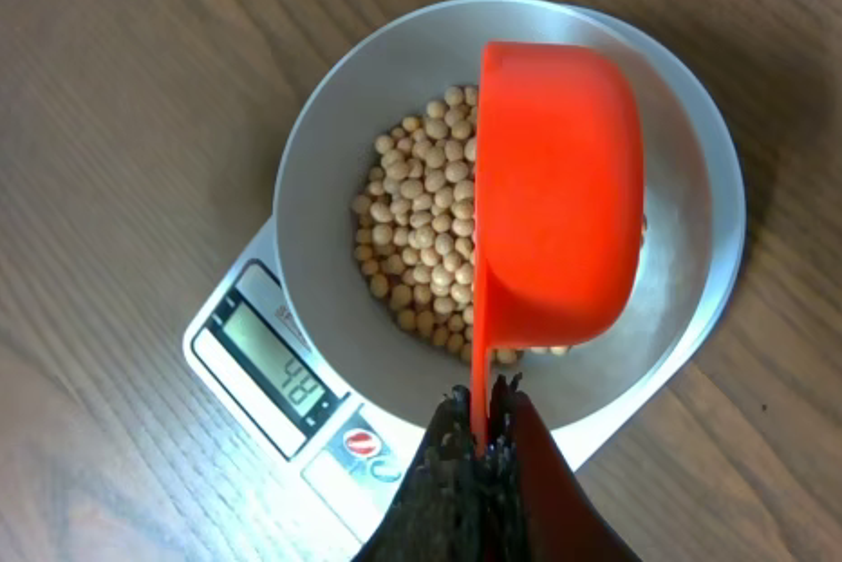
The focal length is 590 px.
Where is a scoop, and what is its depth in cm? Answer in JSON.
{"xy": [559, 129], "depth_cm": 9.2}
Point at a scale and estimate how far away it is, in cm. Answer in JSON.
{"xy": [342, 445], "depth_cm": 23.3}
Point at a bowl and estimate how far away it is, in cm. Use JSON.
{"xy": [420, 56], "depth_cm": 17.4}
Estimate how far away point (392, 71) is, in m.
0.17
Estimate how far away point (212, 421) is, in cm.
26.6
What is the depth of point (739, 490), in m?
0.22
